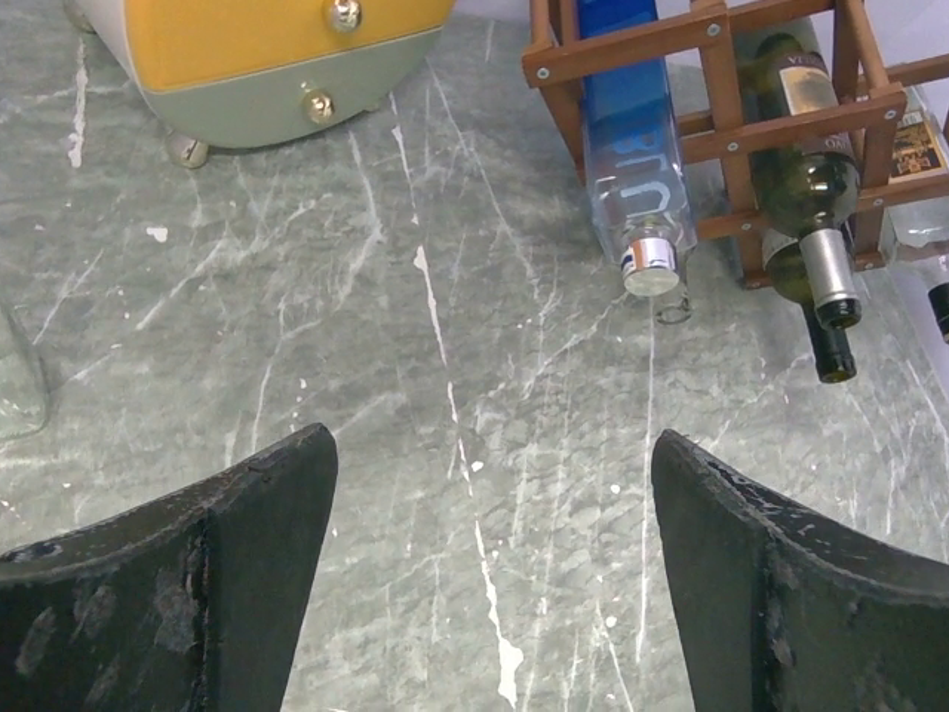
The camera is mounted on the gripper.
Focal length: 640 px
Q: Suppose you stand behind the camera facing the same way. Which shoulder, left or right, is the rack at <724, 135> farther from?
A: left
Q: If you read the photo like a line of Hebrew text, does the rack at <724, 135> come after or before the middle?
A: before
